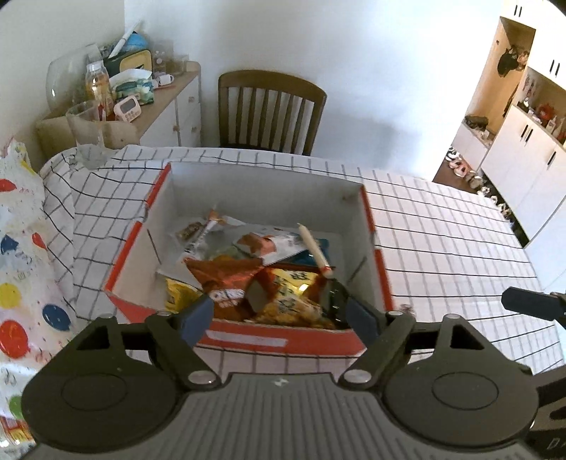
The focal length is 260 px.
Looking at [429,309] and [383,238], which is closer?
[429,309]

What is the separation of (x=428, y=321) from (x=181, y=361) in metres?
0.38

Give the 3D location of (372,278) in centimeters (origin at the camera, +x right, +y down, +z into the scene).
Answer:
(10.0, 4.6, 27.3)

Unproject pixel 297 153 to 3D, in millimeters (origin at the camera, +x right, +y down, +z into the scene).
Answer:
(75, -355, 1103)

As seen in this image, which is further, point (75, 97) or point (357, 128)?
point (357, 128)

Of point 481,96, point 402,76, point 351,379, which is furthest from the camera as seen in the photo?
point 481,96

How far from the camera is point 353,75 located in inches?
36.33

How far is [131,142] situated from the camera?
508 mm

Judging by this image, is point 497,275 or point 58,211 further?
point 497,275

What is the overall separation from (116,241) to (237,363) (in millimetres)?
258

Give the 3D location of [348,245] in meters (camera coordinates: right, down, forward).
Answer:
(0.099, 0.014, 0.377)

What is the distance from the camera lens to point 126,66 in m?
0.59

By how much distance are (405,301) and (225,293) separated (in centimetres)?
26.2

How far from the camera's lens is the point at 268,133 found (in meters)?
1.09

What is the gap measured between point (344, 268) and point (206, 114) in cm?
99.3

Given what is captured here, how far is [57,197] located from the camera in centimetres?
35.9

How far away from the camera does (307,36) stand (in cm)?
80.4

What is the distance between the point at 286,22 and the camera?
761 millimetres

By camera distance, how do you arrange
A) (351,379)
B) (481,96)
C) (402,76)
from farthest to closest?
1. (481,96)
2. (402,76)
3. (351,379)

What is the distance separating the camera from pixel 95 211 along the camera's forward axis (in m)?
0.39

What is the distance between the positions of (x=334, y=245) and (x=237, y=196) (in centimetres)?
16.4

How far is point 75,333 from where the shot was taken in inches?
8.84

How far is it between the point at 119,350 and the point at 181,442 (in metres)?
0.04
